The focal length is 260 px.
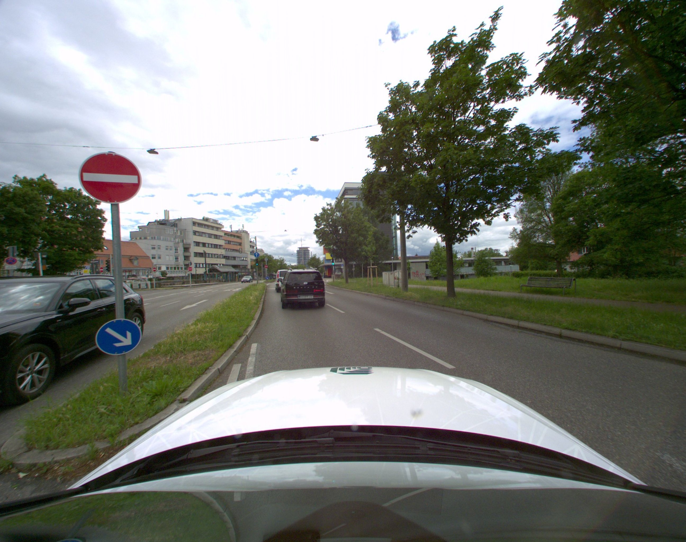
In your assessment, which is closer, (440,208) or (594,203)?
(594,203)

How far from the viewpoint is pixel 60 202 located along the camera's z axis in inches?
954

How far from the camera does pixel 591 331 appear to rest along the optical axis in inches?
211

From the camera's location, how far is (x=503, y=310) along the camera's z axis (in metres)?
7.67

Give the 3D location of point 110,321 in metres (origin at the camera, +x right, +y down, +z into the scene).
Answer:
(-2.83, 0.61, 3.06)

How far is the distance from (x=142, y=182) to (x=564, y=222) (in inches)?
1437

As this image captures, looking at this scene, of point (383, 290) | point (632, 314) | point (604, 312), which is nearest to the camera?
point (632, 314)

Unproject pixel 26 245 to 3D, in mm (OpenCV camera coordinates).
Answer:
(-26193, -1895, 20950)

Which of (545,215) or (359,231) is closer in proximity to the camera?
(359,231)

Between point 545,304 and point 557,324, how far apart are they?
266cm

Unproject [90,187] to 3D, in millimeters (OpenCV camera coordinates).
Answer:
(-3029, -957, 3023)

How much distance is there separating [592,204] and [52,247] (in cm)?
3728

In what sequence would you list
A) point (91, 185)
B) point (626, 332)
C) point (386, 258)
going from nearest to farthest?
point (91, 185) → point (626, 332) → point (386, 258)

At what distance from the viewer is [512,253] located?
132 feet

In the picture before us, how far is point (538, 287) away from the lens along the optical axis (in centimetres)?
1322

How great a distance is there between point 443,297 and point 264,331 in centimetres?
844

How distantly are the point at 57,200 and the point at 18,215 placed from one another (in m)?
5.67

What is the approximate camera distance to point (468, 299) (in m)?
10.8

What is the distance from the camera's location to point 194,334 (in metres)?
5.56

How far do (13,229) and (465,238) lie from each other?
106 feet

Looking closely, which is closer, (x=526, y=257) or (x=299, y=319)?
(x=299, y=319)

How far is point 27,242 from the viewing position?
2125 cm

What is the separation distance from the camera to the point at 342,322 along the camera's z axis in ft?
25.4
